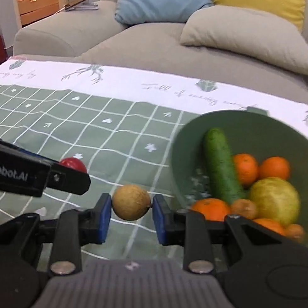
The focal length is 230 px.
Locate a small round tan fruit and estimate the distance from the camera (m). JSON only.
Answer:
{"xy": [131, 202], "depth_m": 0.142}

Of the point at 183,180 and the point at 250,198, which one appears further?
the point at 183,180

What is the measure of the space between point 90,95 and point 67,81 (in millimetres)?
101

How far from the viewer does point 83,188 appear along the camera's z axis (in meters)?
0.161

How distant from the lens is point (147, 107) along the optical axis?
43.0 cm

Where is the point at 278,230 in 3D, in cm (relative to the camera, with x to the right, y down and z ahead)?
(11.6, 7.1, 18.9)

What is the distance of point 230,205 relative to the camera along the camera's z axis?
0.754ft

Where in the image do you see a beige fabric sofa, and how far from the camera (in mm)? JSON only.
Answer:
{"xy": [151, 51], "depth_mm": 647}

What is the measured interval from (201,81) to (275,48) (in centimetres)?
28.2

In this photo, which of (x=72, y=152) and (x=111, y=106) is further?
(x=111, y=106)

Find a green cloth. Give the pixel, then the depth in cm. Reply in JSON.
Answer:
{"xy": [72, 127], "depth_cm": 37.8}

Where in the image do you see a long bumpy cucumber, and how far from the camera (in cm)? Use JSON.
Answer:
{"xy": [222, 167], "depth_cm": 25.3}

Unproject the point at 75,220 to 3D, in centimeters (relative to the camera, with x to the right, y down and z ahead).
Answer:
(-3.0, 2.7, 8.7)

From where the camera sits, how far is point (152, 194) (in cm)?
28.9

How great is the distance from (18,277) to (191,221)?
6.8 centimetres

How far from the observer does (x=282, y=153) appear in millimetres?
282

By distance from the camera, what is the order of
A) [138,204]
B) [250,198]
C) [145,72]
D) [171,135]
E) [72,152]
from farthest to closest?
1. [145,72]
2. [171,135]
3. [72,152]
4. [250,198]
5. [138,204]

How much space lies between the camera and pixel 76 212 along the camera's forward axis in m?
0.095

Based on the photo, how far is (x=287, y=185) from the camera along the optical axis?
0.227 m

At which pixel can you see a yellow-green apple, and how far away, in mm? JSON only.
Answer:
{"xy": [275, 199], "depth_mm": 216}

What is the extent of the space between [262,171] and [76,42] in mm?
710

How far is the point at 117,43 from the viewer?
70.7 cm
